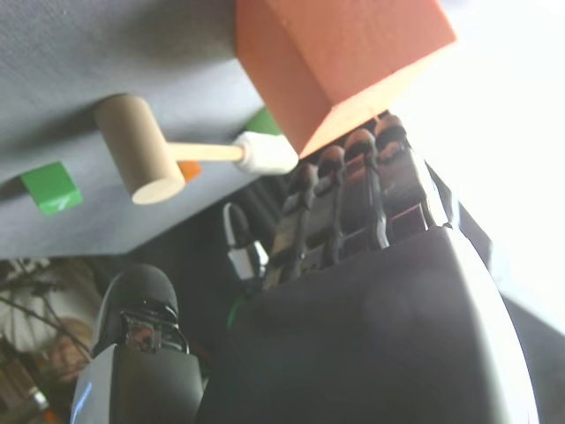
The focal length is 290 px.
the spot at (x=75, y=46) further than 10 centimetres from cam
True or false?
true

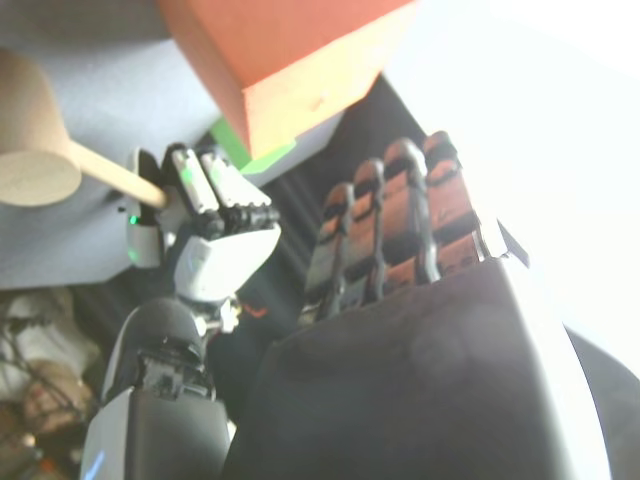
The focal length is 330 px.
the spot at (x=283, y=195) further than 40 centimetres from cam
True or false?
true

